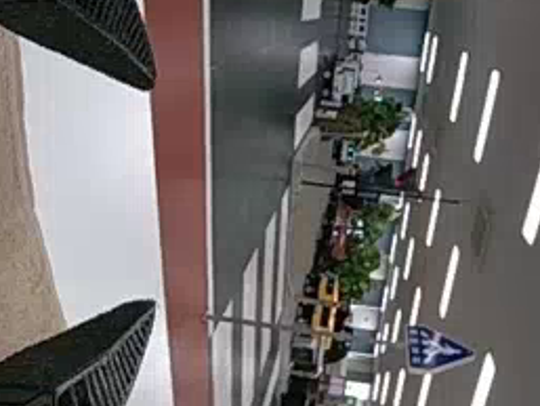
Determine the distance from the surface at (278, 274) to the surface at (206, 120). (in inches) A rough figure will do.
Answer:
I'd say 146 in.
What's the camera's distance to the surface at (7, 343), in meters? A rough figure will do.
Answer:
0.33 m.
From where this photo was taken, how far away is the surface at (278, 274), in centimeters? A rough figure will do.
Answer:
Somewhere near 654 cm.
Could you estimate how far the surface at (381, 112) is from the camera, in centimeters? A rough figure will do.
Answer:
The camera is 916 cm from the surface at (381, 112).
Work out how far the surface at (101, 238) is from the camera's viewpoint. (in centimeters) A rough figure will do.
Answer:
Its depth is about 46 cm.
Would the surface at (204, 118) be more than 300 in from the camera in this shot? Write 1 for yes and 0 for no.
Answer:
0
